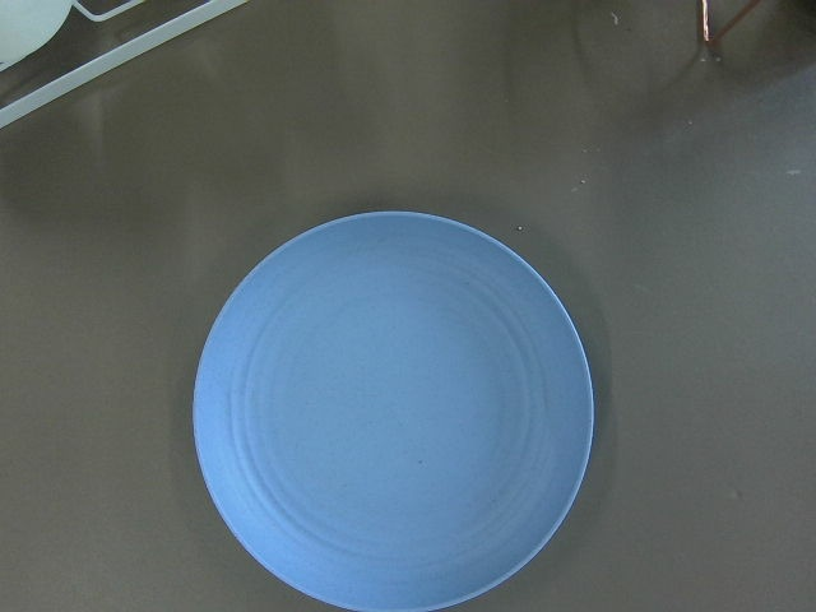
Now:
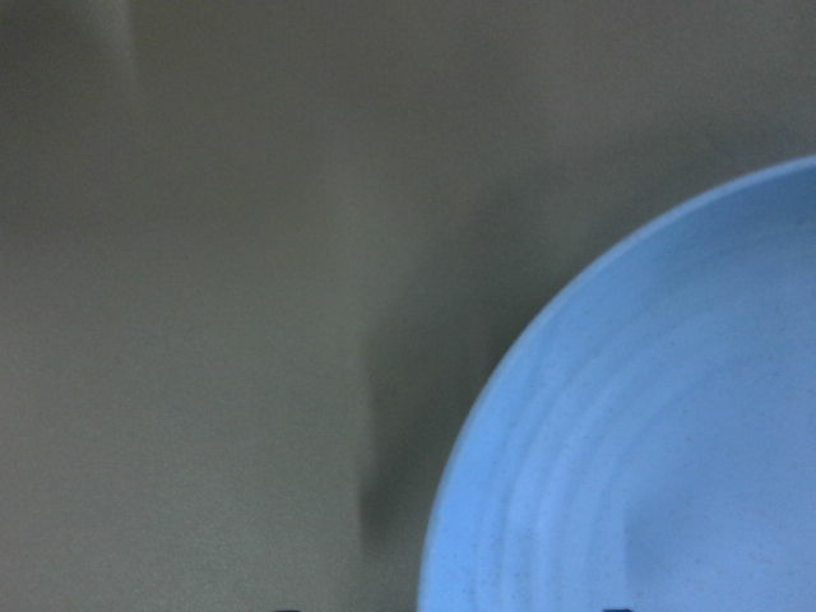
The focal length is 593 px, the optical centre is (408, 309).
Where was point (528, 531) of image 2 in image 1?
[258, 370]
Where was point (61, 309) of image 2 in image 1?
[50, 255]
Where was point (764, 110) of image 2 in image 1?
[379, 193]
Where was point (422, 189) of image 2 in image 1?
[228, 214]
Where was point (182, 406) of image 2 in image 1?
[105, 306]
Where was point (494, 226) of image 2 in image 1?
[259, 233]
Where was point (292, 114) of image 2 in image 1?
[172, 175]
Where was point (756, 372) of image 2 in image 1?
[365, 306]
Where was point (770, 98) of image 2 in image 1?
[382, 188]
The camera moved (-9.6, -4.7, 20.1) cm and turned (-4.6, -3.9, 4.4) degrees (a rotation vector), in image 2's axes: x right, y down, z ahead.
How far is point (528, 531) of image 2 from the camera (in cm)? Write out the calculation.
Same point in image 1: (258, 370)
Lens distortion: small
With the camera's turn undone = (258, 370) rotated by (4.6, 3.9, -4.4) degrees = (304, 331)
Disparity in x = 304 - 528 = -224 px
Pixels from centre = 304 - 408 = -104 px
Depth = (focal length * move right - pixels from centre * move ahead) / disparity = (593 * (-9.6) - (-104) * 20.1) / (-224) = (-5692.8 - (-2090.4)) / (-224) = -3602.4 / (-224) = 16.1 cm
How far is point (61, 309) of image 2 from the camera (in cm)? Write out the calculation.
Same point in image 1: (50, 255)
Lens distortion: small
With the camera's turn undone = (50, 255) rotated by (4.6, 3.9, -4.4) degrees = (95, 235)
Disparity in y = 235 - 309 = -74 px
Pixels from centre = 235 - 309 = -74 px
Depth = (focal length * move down - pixels from centre * move ahead) / disparity = (593 * (-4.7) - (-74) * 20.1) / (-74) = (-2787.1 - (-1487.4)) / (-74) = -1299.7 / (-74) = 17.6 cm
